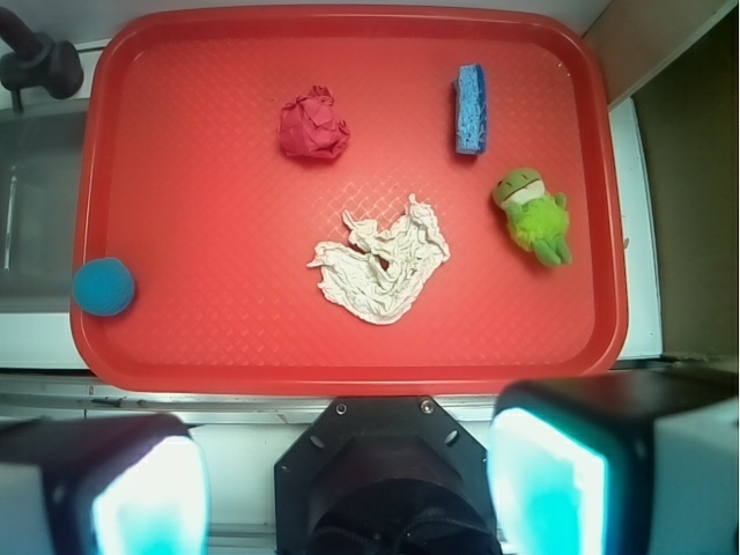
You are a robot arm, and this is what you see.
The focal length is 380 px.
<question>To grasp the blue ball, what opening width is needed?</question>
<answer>About 0.04 metres</answer>
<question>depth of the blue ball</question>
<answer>About 0.25 metres</answer>
